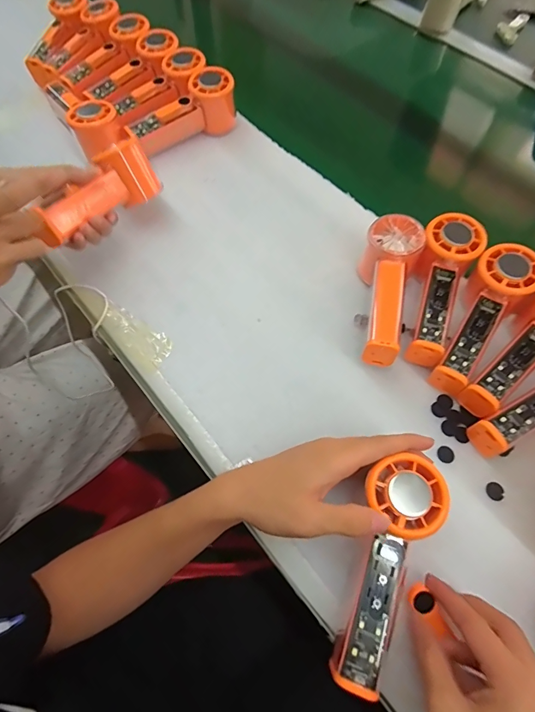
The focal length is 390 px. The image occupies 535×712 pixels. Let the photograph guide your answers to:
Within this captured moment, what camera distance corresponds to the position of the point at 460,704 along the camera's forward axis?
217mm

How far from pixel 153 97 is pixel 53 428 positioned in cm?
46.3

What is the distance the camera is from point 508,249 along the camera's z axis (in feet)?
1.223

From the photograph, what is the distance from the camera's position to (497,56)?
0.656 meters

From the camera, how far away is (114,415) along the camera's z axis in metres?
0.611

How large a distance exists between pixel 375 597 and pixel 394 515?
0.183 feet

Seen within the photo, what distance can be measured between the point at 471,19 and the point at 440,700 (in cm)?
99.9

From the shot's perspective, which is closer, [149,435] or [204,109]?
[204,109]

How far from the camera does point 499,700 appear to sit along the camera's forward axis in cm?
20.9

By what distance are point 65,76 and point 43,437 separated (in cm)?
49.3

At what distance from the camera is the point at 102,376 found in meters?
0.575

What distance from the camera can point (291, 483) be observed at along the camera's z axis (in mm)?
269

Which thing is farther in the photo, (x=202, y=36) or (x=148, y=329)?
(x=202, y=36)

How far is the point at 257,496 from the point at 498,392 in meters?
0.228

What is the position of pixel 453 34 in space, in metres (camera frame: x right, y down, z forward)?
(0.333, -0.574, 0.692)

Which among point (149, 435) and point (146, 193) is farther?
point (149, 435)

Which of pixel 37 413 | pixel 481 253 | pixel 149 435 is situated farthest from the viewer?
pixel 149 435

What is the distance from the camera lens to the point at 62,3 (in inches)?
22.59

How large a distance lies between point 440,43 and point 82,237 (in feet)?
2.456

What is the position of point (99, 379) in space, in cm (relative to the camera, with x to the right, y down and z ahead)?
(-24.8, 3.5, 57.0)

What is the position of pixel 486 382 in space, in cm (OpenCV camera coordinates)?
(19.4, 2.4, 34.2)

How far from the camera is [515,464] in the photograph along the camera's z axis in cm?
34.4

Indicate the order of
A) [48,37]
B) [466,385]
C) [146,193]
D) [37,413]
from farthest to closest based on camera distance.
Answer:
[48,37]
[37,413]
[146,193]
[466,385]
